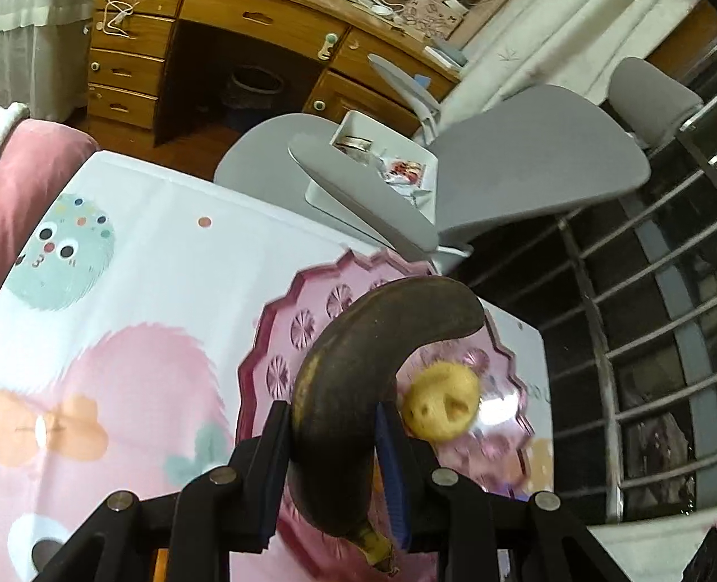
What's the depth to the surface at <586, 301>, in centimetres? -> The camera is 57.4cm from the surface at <586, 301>.
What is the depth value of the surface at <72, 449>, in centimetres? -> Looks like 15.6cm.
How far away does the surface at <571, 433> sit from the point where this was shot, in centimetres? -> About 49.7cm from the camera.
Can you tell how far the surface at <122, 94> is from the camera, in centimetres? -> Maybe 84.8cm.
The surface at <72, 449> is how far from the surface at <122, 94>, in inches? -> Close to 48.3in.
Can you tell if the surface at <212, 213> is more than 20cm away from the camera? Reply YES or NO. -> YES
